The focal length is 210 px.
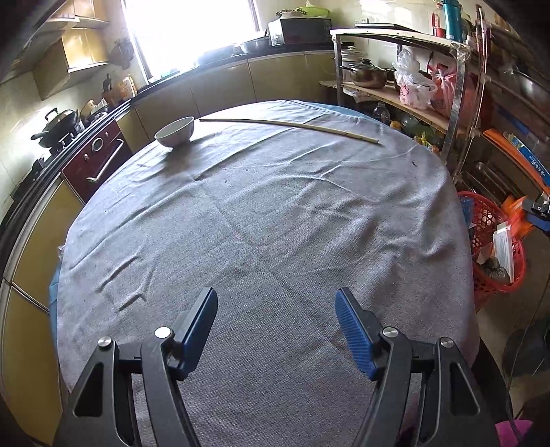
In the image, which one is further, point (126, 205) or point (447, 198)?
point (126, 205)

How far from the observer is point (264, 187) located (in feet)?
1.026

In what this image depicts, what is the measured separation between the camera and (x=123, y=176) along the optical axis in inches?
18.48

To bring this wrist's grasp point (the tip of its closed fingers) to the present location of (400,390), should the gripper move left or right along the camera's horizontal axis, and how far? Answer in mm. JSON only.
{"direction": "right", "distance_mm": 39}

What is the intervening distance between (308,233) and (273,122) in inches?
13.97

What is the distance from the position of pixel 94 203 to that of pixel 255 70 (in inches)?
51.72

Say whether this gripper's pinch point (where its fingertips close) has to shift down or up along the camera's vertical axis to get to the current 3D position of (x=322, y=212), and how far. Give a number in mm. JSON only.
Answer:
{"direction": "up", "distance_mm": 65}

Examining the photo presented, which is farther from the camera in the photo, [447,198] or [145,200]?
[145,200]

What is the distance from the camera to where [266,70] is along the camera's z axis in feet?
3.734

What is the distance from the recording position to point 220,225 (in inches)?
10.93

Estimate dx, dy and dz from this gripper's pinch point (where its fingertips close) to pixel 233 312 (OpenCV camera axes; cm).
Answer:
(-4.1, 4.2, 7.1)

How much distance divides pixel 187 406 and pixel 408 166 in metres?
0.453

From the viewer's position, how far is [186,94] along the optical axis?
43.99 inches

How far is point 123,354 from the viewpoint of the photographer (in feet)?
0.197

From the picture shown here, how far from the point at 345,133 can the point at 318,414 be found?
1.496ft

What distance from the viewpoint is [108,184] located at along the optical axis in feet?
1.557

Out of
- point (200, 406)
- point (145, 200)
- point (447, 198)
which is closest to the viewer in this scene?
point (200, 406)

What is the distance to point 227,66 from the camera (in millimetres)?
1059

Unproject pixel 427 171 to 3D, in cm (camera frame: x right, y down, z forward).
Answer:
(26.1, -11.1, 27.7)

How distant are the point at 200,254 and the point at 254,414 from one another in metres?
0.193

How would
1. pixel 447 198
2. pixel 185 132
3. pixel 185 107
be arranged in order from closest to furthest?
pixel 447 198 → pixel 185 132 → pixel 185 107

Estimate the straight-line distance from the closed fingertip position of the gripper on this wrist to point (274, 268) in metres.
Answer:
0.095

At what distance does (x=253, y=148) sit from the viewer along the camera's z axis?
395 mm

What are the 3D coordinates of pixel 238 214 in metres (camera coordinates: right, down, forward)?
(-0.049, -0.030, 0.285)

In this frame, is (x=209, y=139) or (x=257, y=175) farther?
(x=209, y=139)

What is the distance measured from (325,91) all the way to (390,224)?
1513 millimetres

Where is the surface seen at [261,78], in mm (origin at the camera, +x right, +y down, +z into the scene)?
(-94, -1098, 1175)
